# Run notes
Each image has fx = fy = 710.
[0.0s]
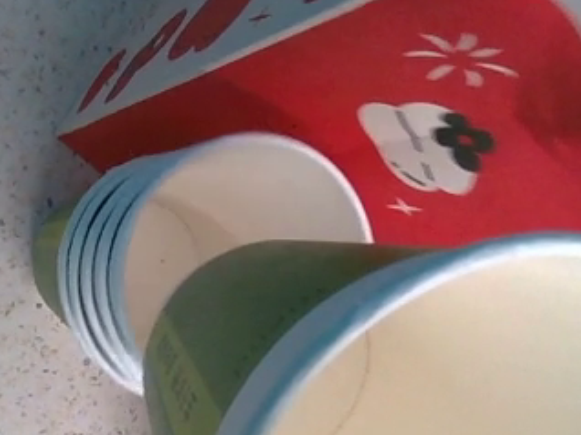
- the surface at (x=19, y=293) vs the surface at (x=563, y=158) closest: The surface at (x=563, y=158).
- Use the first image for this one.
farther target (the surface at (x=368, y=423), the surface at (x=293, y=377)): The surface at (x=368, y=423).
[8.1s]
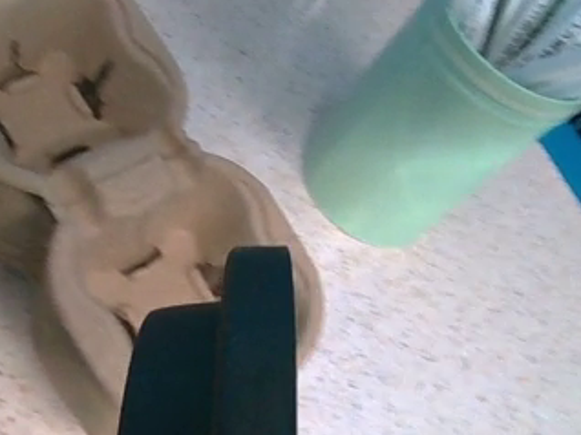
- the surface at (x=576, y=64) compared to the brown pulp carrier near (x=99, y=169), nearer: The brown pulp carrier near (x=99, y=169).
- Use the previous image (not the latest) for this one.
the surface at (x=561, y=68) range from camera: 0.166 m.
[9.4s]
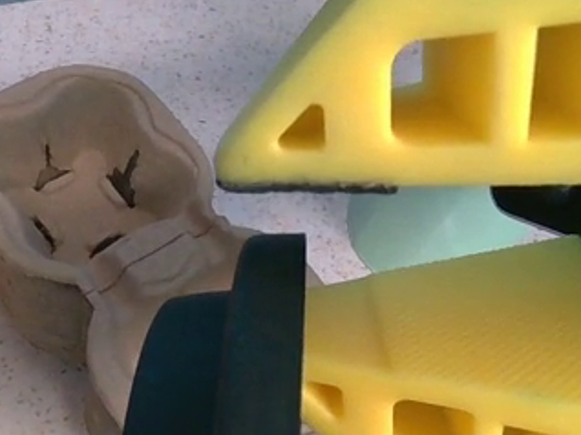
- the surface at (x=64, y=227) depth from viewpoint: 0.332 m.
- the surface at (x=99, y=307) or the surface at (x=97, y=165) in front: The surface at (x=99, y=307).
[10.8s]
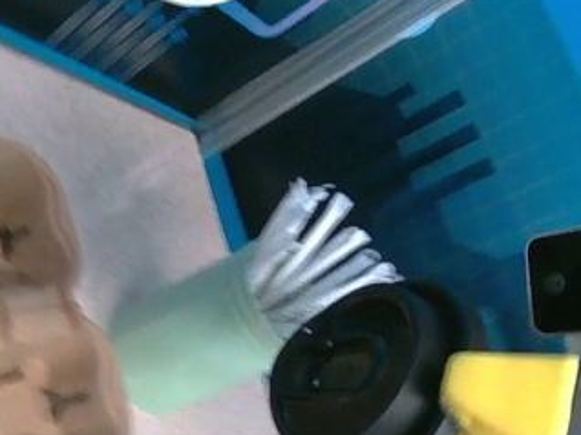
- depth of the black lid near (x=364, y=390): 0.239 m.
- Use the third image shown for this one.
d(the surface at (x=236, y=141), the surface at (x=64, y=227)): 0.270 m.
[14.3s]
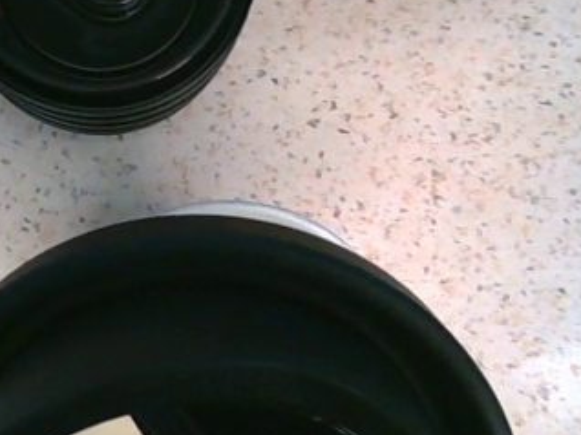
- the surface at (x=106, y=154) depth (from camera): 0.248 m.
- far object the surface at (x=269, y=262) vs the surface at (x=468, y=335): The surface at (x=468, y=335).
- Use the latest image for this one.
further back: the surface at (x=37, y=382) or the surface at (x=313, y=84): The surface at (x=313, y=84).
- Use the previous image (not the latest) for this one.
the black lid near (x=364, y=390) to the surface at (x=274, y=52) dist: 0.697 m.
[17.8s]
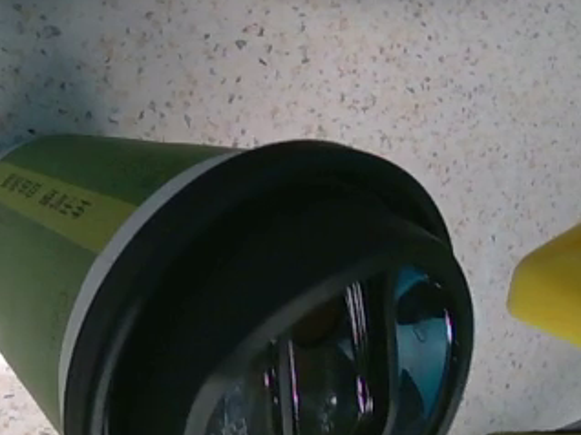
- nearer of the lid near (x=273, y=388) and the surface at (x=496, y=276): The lid near (x=273, y=388).
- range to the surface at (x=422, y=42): 0.320 m.
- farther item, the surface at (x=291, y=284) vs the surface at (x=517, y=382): The surface at (x=517, y=382).
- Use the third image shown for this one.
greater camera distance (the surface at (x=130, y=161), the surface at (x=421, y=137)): The surface at (x=130, y=161).
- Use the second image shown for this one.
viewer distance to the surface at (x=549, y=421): 0.491 m.
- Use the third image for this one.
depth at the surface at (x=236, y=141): 0.083 m.
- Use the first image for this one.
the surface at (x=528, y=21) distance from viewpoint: 0.158 m.
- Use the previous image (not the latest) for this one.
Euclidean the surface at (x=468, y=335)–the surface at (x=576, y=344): 0.050 m.
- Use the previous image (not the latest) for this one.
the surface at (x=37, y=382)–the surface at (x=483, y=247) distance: 0.242 m.
